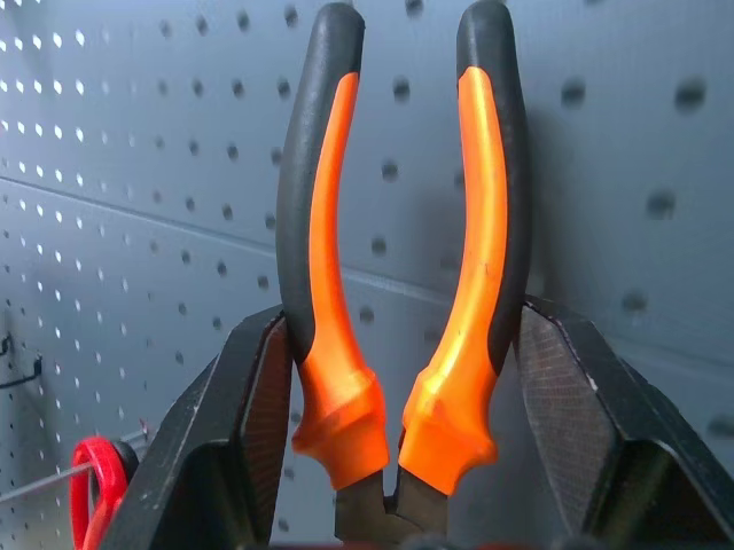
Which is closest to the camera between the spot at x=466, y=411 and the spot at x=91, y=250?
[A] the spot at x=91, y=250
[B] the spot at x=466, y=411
[B] the spot at x=466, y=411
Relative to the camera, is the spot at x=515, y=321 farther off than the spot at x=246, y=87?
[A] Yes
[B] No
[B] No
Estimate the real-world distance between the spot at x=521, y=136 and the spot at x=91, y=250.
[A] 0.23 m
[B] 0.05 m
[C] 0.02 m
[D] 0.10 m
[A] 0.23 m
